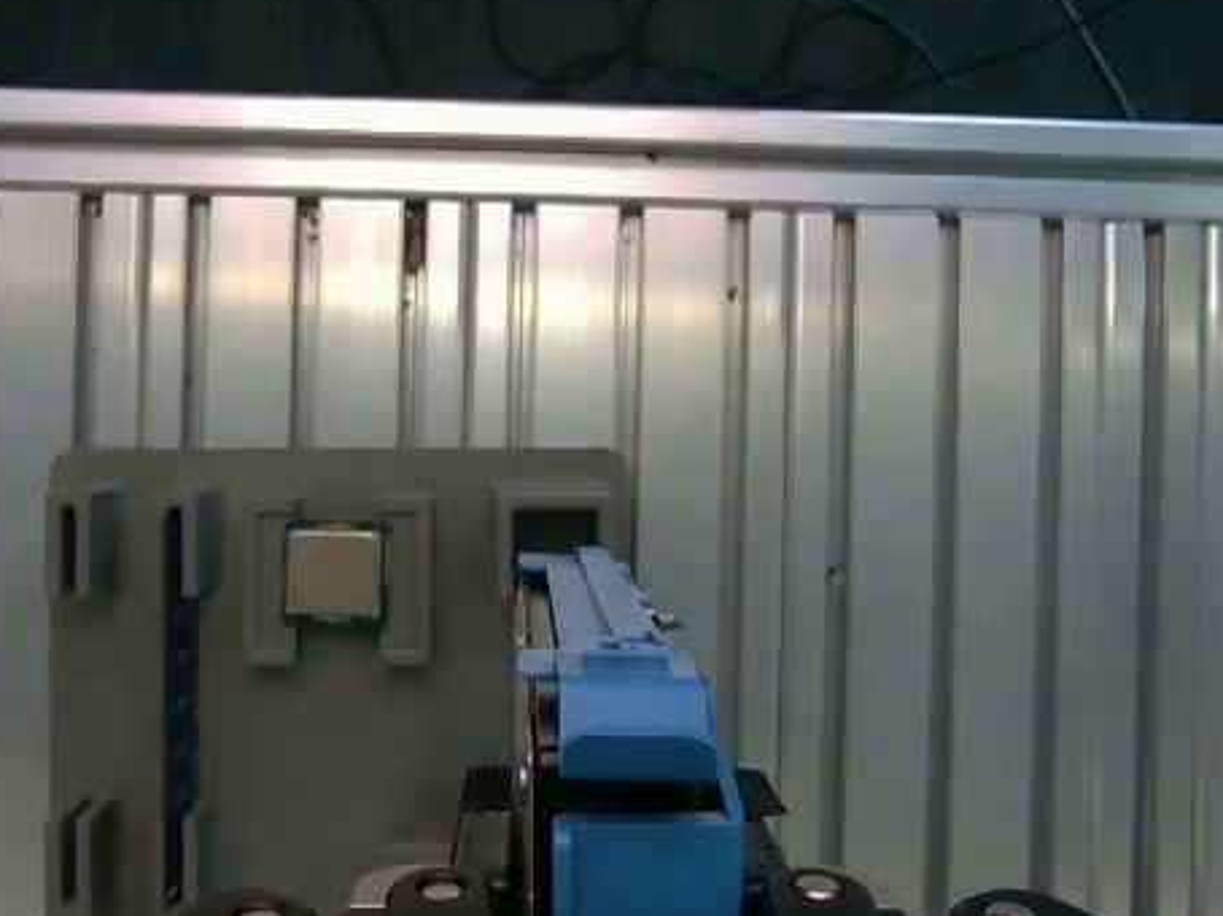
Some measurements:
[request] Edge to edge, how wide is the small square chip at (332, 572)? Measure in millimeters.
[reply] 35 millimeters
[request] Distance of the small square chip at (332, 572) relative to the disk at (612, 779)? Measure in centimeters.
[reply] 26.3 centimeters
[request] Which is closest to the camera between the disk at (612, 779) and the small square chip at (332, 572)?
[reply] the disk
